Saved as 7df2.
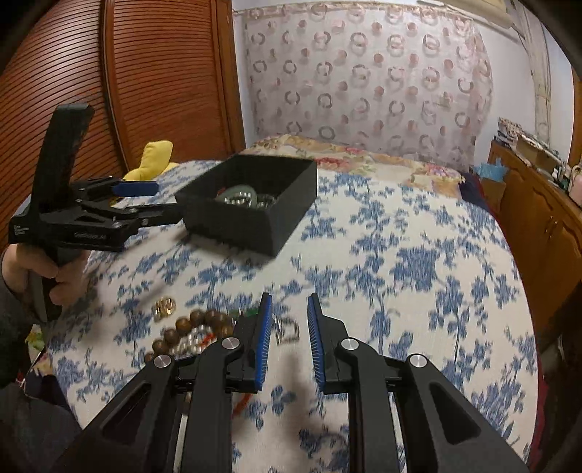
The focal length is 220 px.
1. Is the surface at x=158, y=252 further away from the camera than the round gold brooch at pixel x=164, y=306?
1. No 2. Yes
2. Yes
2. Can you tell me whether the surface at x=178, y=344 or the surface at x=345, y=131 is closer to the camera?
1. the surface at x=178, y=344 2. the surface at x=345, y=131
1. the surface at x=178, y=344
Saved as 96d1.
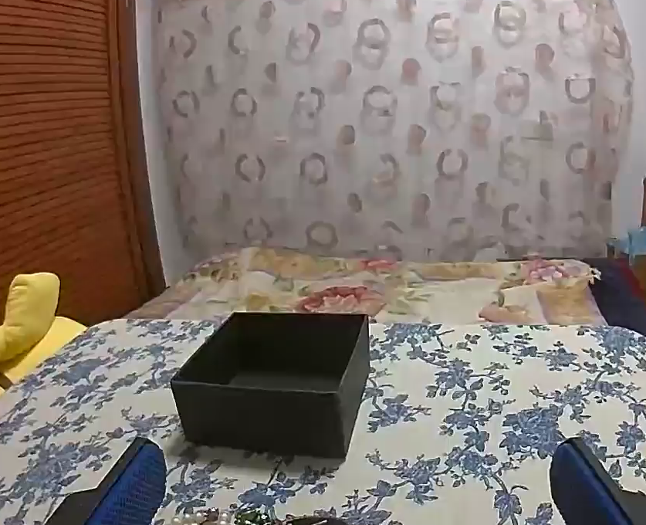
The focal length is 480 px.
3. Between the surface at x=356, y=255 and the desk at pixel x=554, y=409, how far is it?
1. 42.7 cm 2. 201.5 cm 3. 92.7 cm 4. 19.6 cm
2. 201.5 cm
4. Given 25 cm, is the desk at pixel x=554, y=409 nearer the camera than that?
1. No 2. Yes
1. No
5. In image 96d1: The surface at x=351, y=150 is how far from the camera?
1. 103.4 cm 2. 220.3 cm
2. 220.3 cm
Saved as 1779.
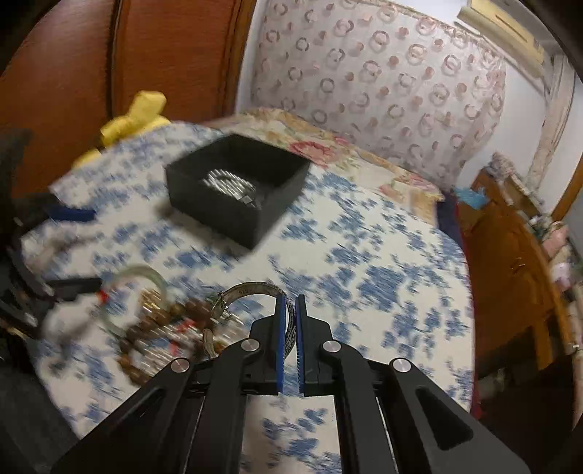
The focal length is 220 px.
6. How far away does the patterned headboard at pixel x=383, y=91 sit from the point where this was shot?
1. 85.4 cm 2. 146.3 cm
2. 146.3 cm
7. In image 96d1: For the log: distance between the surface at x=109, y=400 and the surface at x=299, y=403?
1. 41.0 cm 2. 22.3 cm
2. 22.3 cm
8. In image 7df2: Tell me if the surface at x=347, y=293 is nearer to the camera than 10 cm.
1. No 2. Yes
1. No
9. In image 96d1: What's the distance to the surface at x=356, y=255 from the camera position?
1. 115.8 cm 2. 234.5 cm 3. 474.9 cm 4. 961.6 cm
2. 234.5 cm
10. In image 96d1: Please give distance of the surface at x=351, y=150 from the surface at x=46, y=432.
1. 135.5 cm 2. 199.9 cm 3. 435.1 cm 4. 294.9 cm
2. 199.9 cm
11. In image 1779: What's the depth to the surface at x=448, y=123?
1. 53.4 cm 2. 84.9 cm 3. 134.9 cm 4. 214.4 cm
3. 134.9 cm
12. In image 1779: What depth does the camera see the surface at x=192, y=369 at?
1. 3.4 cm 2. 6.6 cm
2. 6.6 cm
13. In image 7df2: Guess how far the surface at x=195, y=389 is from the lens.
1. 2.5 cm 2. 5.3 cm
2. 5.3 cm
